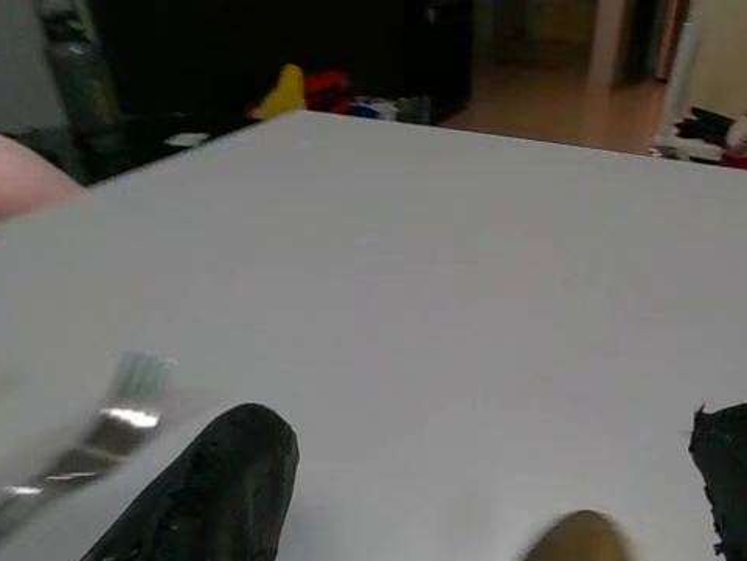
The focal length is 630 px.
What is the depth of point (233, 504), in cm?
7.9
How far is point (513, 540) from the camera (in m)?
0.210
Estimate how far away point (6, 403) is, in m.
0.254
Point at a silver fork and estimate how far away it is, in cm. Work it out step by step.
Location: (128, 418)
Edge pixels: (5, 539), (170, 361)
Apparent span = sqrt((170 - 5)^2 + (539 - 361)^2) = 243 px
Actual span ≈ 9.4 cm
Distance = focal length * actual span / apparent span = 630 * 9.4 / 243 = 24.4 cm
